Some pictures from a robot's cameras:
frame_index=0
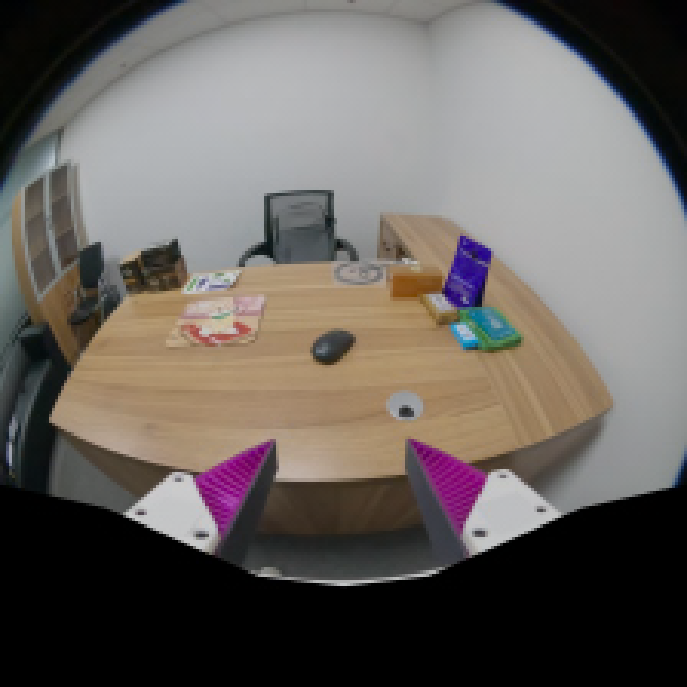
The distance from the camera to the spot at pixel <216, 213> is 172 centimeters.
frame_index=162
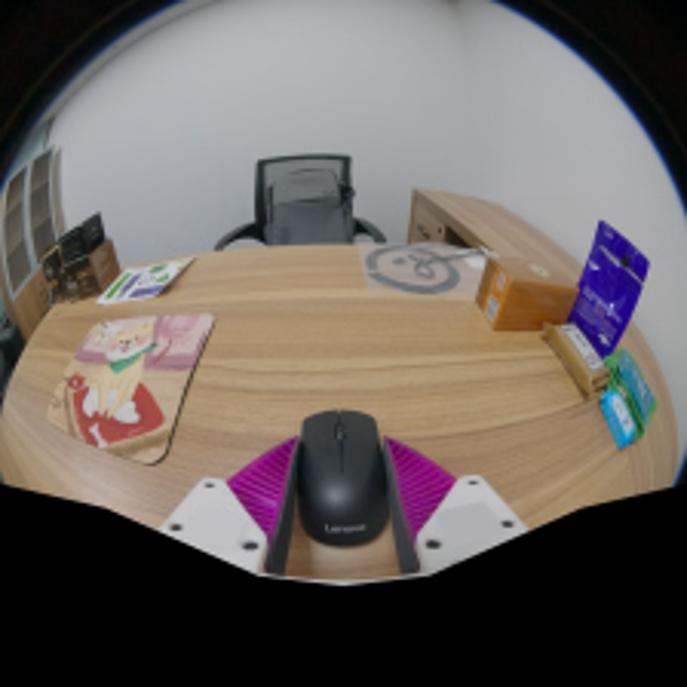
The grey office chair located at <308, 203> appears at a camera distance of 92 centimeters.
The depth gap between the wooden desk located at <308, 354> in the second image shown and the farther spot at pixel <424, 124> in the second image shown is 82 centimeters.
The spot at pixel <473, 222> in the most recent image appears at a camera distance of 70 centimeters.
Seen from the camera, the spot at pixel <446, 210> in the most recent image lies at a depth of 78 centimeters.
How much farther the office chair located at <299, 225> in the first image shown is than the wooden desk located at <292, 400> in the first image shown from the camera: 89 centimeters.
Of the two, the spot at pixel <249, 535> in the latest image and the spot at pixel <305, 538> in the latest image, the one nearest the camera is the spot at pixel <249, 535> in the latest image.
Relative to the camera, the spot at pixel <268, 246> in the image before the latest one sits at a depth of 149 centimeters.
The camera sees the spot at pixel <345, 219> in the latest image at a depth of 94 centimeters.
